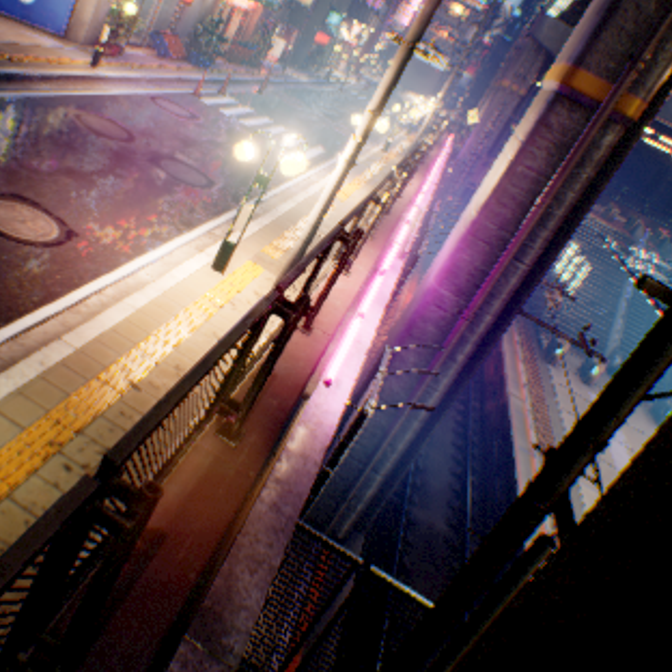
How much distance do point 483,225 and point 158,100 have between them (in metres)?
10.6

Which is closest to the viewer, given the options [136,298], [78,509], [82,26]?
[78,509]

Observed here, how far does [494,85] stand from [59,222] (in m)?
51.7

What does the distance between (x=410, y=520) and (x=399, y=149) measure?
18.3 meters

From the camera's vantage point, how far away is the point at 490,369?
34.2 m

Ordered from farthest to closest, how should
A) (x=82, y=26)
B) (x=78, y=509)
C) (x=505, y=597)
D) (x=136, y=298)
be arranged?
(x=82, y=26), (x=136, y=298), (x=505, y=597), (x=78, y=509)

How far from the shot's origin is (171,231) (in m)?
11.4

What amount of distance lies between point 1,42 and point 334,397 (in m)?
13.1

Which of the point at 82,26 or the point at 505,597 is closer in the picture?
the point at 505,597

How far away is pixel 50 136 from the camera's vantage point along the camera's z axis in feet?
40.2

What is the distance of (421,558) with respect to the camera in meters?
19.9

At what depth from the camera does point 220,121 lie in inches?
799

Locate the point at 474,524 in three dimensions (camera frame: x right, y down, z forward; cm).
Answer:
(424, 575, 2279)

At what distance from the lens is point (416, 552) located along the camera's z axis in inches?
788

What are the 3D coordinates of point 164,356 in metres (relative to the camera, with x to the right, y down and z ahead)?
(-1.96, 0.20, 7.72)

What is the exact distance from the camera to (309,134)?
25.7 meters

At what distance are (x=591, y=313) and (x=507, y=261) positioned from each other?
3215 centimetres

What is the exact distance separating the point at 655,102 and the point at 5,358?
12004mm

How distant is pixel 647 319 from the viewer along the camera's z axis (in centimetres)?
4399

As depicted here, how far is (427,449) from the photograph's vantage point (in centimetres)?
2532

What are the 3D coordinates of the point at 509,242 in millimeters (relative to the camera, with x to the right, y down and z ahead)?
(3278, -1869, 13516)

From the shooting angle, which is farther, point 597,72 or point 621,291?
point 621,291
